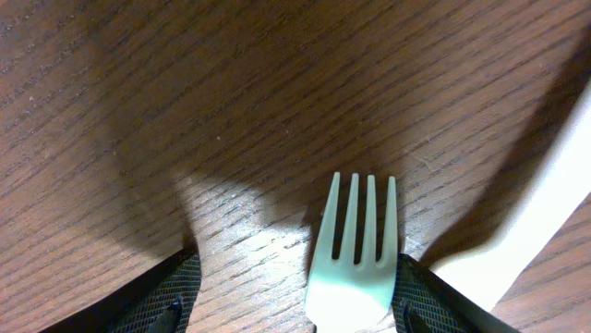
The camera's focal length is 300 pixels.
From the wrist camera view, how far is the white fork located at (349,291) from the fingertips? (in meters) Reply in plain English.
Looks like 0.019 meters.
